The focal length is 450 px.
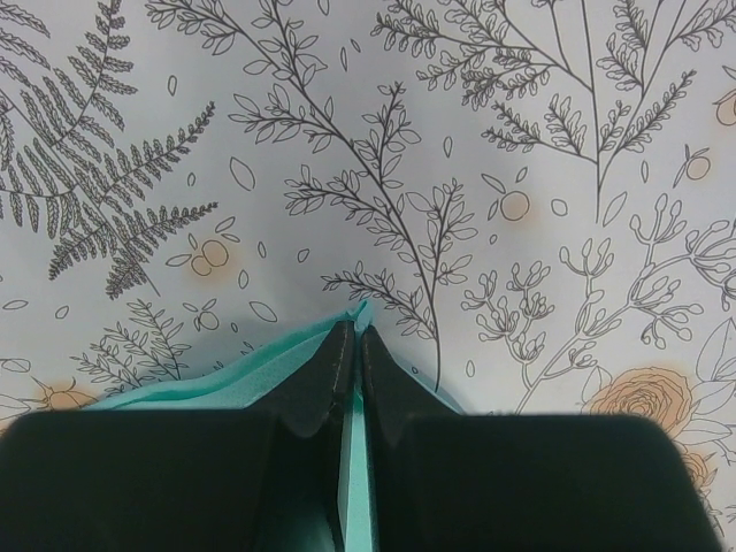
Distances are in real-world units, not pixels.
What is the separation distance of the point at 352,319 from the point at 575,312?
7.5 centimetres

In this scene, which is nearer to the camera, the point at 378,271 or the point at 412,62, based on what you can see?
the point at 412,62

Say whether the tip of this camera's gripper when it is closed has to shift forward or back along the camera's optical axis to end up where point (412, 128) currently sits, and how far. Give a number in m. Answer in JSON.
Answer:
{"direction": "back", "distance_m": 0.022}

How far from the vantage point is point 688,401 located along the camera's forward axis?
165mm

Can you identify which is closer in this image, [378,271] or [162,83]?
[162,83]

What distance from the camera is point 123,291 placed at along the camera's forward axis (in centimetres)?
14.6

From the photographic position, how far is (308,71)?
0.122 metres

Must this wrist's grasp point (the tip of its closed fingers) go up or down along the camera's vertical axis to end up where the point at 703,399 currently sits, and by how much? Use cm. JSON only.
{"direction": "down", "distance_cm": 2.6}

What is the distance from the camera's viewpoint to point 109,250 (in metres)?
0.141

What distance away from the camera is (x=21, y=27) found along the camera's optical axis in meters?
0.117

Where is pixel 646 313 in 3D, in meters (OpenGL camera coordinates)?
(0.097, -0.011, -0.151)

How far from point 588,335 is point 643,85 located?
79 millimetres

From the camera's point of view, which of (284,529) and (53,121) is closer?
(284,529)

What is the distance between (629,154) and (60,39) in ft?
0.529

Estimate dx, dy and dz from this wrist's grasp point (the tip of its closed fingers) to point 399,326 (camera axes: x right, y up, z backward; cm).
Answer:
(1.5, 0.3, -0.3)

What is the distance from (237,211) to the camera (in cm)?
13.6

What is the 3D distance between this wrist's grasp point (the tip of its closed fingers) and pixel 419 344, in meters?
0.023

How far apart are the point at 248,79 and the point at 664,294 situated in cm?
14.7

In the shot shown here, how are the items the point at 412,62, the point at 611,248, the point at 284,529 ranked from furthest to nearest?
the point at 611,248 > the point at 412,62 > the point at 284,529

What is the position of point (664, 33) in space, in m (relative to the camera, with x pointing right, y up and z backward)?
(0.081, 0.066, -0.119)

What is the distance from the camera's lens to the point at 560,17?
11.7 centimetres

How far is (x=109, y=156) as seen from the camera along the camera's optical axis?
130 mm

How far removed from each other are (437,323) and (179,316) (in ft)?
0.283

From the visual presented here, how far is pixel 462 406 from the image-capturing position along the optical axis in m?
0.163

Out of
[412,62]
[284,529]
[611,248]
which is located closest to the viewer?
[284,529]

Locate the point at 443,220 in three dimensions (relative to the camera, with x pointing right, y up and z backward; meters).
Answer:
(0.026, 0.018, -0.138)

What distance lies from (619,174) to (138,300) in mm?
155
